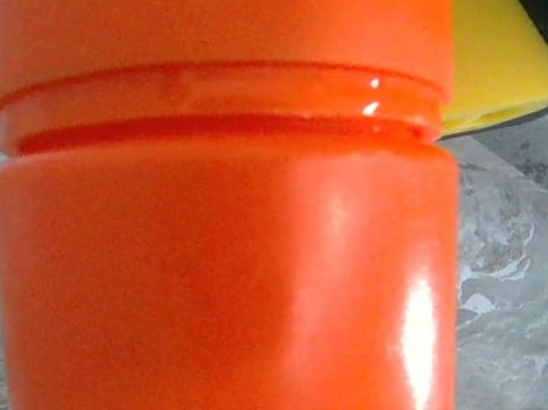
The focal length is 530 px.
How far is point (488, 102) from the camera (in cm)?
9.4
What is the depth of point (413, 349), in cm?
5.4
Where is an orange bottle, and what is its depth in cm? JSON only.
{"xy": [223, 195], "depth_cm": 4.6}
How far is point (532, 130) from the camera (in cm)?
62.5
